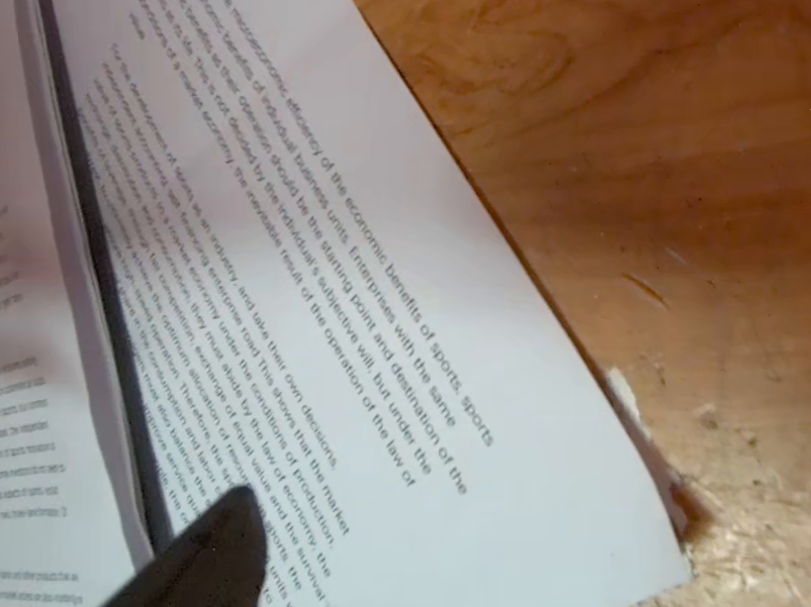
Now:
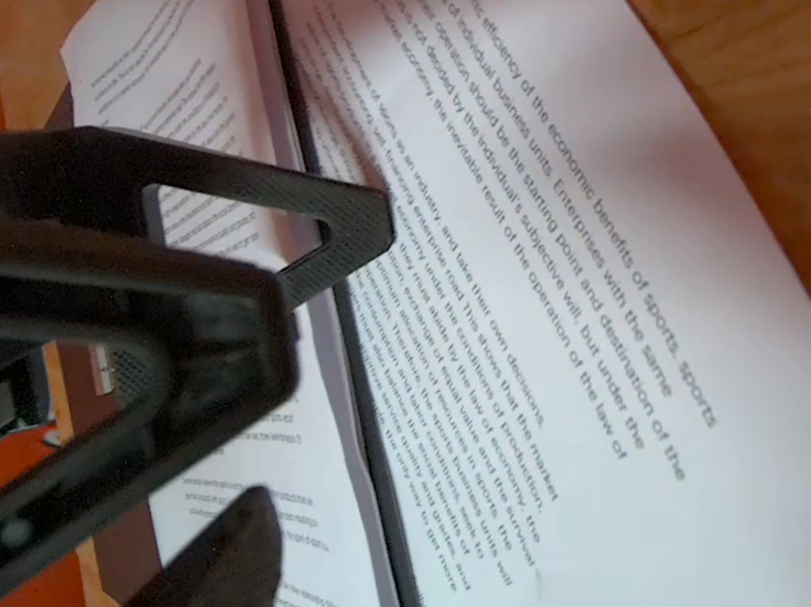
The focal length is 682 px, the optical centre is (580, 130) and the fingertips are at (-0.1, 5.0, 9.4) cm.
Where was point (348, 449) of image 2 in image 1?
[125, 515]
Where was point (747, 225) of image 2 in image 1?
[512, 286]
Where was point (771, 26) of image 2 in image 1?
[527, 133]
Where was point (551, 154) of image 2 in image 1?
[348, 223]
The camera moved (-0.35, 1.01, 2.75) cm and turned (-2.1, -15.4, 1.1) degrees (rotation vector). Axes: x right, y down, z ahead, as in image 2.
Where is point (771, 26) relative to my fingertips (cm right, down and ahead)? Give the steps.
Same point in image 1: (527, 133)
Lens distortion: small, but non-square pixels can throw off triangulation
Estimated depth ~ 10.2 cm
Right of the camera = (x - centre x) * depth / focal length = (771 - 580) * 10.2 / 682 = 2.9 cm
Down from the camera = (y - centre y) * depth / focal length = (26 - 130) * 10.2 / 682 = -1.6 cm
From the fingertips = (right, down, depth) - fingertips = (2.9, -1.6, 10.2) - (-0.1, 5.0, 9.4) = (3.0, -6.6, 0.8) cm
Between the fingers? no
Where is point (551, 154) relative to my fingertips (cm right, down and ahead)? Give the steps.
Same point in image 1: (348, 223)
Lens distortion: small, but non-square pixels can throw off triangulation
Estimated depth ~ 13.6 cm
Right of the camera = (x - centre x) * depth / focal length = (551 - 580) * 13.6 / 682 = -0.6 cm
Down from the camera = (y - centre y) * depth / focal length = (154 - 130) * 13.6 / 682 = 0.5 cm
From the fingertips = (right, down, depth) - fingertips = (-0.6, 0.5, 13.6) - (-0.1, 5.0, 9.4) = (-0.5, -4.5, 4.2) cm
Between the fingers? no
